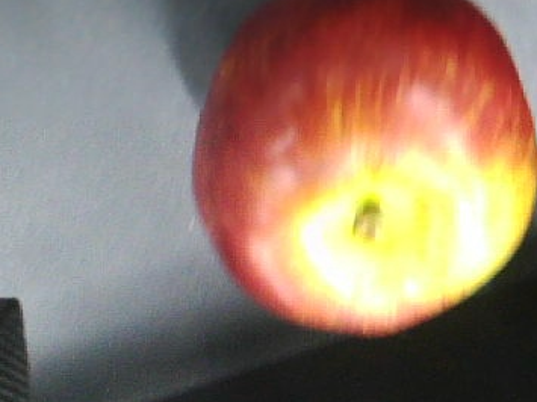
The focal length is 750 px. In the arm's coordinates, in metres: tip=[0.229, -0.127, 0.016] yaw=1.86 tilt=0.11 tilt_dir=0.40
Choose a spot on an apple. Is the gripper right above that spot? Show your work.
Apple: at (365, 162)
Spot straight below the gripper: (299, 261)
Offset right in the picture ≈ 0.012 m
Offset up in the picture ≈ 0.022 m
Picture right, in the arm's axes = (cos(yaw), sin(yaw)) = (cos(1.86), sin(1.86)) = (-0.285, 0.958)
Picture up, in the arm's axes = (-sin(yaw), cos(yaw)) = (-0.958, -0.285)
Move = offset right × picture right + offset up × picture up = 0.012 × (-0.285, 0.958) + 0.022 × (-0.958, -0.285) = (-0.024, 0.005) m
New position = tip + move = (0.229, -0.127) + (-0.024, 0.005) = (0.205, -0.122) m
Distance to move = √((-0.024)² + 0.005²) = 0.025 m
Lined up (within 0.02 m)? 0.025 ≥ 0.02, so no
